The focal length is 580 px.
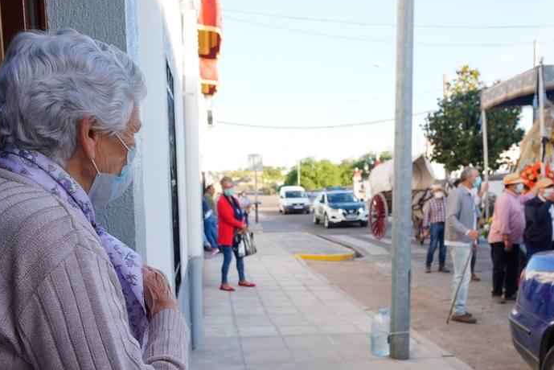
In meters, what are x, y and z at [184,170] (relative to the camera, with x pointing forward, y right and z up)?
(5.99, -0.96, 0.14)

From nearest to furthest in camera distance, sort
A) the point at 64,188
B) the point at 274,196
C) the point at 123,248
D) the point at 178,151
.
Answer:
1. the point at 64,188
2. the point at 123,248
3. the point at 178,151
4. the point at 274,196

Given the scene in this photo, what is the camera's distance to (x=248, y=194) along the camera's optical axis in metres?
63.5

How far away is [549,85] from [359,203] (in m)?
12.4

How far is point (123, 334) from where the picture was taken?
97cm

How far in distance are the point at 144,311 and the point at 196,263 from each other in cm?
467

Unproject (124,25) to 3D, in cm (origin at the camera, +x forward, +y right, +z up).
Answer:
(196, -51, 52)

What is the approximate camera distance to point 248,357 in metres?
5.40

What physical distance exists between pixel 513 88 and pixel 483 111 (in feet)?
5.69

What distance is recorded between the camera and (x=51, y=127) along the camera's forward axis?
3.67 ft

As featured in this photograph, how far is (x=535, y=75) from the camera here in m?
13.8

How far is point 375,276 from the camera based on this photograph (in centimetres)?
1205

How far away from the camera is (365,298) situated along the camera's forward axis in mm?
9506

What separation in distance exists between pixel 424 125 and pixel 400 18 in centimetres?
2275

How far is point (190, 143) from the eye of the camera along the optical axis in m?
6.70

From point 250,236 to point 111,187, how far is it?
941 cm

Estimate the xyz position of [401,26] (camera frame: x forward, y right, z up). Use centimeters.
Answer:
(535, 109, 138)

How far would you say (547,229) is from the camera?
842 cm

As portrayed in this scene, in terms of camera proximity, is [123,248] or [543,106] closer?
[123,248]

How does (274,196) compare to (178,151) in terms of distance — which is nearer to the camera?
(178,151)

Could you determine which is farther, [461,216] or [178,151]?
[461,216]

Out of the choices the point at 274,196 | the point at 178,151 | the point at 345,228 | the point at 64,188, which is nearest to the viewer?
the point at 64,188

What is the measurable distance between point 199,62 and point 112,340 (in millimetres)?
7407
